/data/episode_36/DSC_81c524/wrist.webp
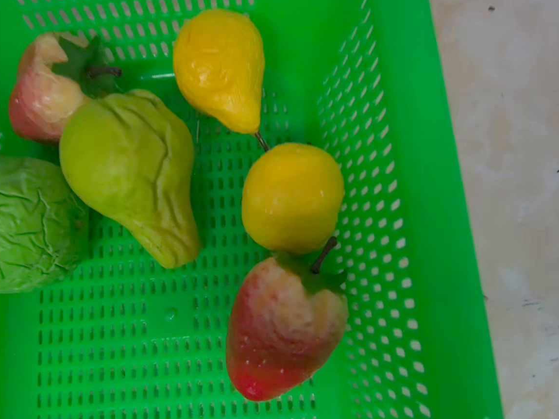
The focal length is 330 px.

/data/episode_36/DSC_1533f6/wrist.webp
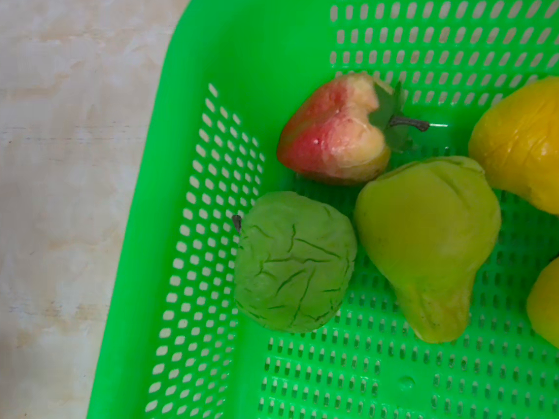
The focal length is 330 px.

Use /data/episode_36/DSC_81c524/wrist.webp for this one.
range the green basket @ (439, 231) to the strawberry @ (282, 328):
7.5 cm
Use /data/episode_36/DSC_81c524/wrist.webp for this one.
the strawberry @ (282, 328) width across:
6.1 cm
